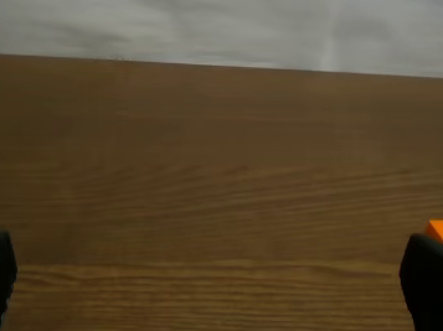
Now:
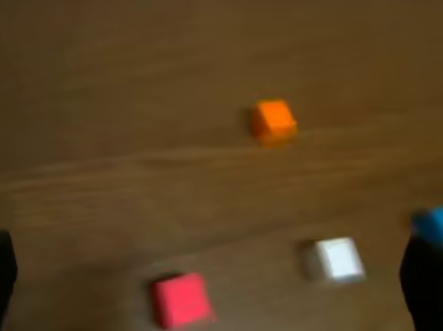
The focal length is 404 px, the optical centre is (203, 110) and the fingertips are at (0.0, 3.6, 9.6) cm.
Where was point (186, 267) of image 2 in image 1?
out of view
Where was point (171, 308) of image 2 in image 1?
out of view
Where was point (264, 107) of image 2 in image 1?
[437, 225]
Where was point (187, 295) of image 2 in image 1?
out of view
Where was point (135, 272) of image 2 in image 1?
out of view
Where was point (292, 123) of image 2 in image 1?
out of view
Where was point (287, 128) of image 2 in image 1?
out of view
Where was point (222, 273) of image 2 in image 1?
out of view
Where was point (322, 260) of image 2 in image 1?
out of view
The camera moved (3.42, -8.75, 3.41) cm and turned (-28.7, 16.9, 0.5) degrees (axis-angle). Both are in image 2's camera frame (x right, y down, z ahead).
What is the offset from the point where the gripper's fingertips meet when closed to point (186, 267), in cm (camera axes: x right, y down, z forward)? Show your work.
Match in image 1: out of view, so can't triangulate
Depth ≈ 27.8 cm
Right of the camera = (x - centre x) * depth / focal length = (186 - 203) * 27.8 / 404 = -1.2 cm
Down from the camera = (y - centre y) * depth / focal length = (267 - 110) * 27.8 / 404 = 10.8 cm
From the fingertips = (right, down, depth) - fingertips = (-1.2, 10.8, 27.8) - (0.0, 3.6, 9.6) = (-1.2, 7.2, 18.2) cm
If I closed now, would that point be between the fingertips? no
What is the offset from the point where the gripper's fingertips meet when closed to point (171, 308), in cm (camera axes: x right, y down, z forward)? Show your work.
Match in image 1: out of view, so can't triangulate
Depth ≈ 24.7 cm
Right of the camera = (x - centre x) * depth / focal length = (171 - 203) * 24.7 / 404 = -2.0 cm
Down from the camera = (y - centre y) * depth / focal length = (308 - 110) * 24.7 / 404 = 12.1 cm
From the fingertips = (right, down, depth) - fingertips = (-2.0, 12.1, 24.7) - (0.0, 3.6, 9.6) = (-2.0, 8.5, 15.1) cm
If I closed now, would that point be between the fingertips? no
